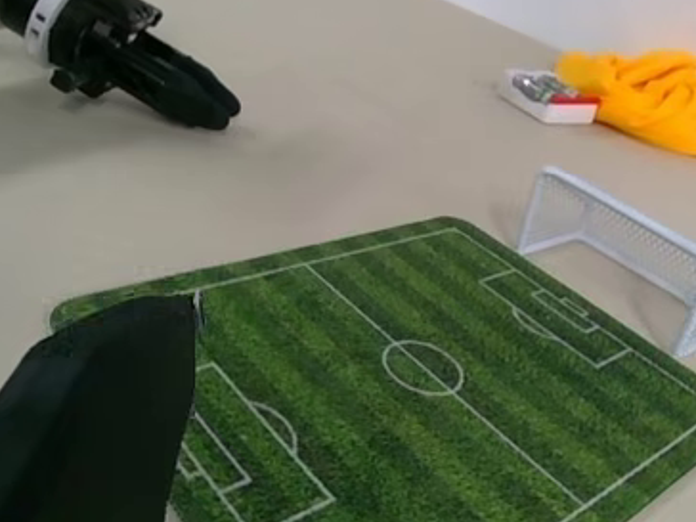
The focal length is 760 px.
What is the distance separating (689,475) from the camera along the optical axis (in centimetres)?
28.4

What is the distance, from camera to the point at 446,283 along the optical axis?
382mm

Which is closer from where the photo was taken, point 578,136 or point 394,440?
point 394,440

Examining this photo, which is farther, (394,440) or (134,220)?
(134,220)

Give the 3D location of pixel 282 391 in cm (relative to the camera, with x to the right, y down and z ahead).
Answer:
(-2.5, 4.9, 29.3)

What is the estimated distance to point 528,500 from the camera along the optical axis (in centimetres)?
26.0

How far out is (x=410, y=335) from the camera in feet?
1.109

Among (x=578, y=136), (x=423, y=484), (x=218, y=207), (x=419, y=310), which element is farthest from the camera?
(x=578, y=136)

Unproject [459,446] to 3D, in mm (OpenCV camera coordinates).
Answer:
(41, 69, 280)

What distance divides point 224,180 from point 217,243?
0.073m

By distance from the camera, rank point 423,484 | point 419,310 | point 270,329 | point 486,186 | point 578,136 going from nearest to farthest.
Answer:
point 423,484
point 270,329
point 419,310
point 486,186
point 578,136

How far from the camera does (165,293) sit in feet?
1.104

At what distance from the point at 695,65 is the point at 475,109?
0.252 m

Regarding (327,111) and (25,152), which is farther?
(327,111)

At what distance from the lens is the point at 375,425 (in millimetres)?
283

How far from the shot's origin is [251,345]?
1.033 feet

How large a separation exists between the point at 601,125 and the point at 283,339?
1.537 feet

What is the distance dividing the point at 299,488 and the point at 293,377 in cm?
5.8

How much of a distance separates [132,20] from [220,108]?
7.3 cm

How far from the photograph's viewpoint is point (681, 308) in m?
0.399

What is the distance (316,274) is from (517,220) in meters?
0.158

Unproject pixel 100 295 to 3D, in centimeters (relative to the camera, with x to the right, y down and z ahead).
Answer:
(-10.3, 1.4, 33.0)

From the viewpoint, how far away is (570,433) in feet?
0.970
